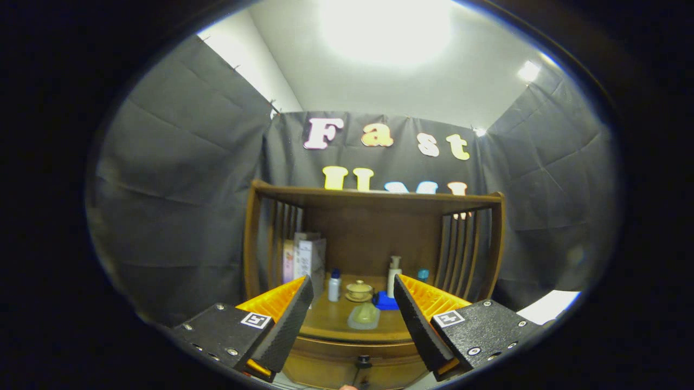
the spot at (386,72) to the countertop seen at (336,327) depth separation (m): 1.43
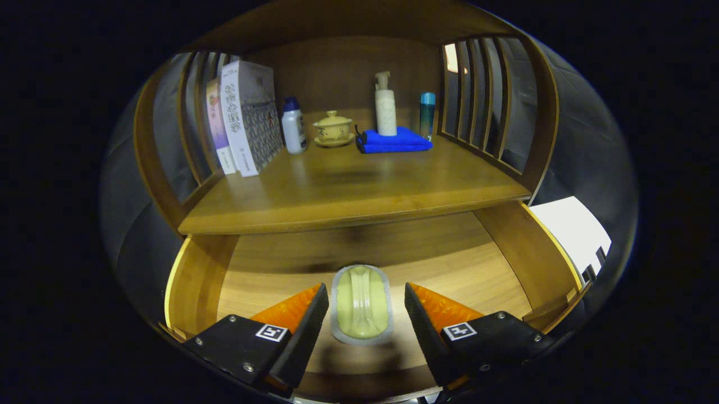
the spot at (268,84) to the green scrubber seen at (361,306) depth separation (m): 0.09
